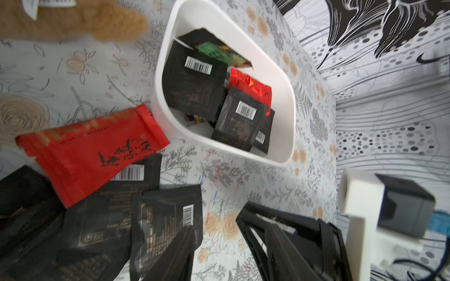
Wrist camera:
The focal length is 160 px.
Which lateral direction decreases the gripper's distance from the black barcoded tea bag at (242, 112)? Right
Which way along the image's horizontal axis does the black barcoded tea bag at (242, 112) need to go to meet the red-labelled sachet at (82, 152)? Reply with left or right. Left
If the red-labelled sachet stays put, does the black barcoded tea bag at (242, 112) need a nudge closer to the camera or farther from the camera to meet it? Closer
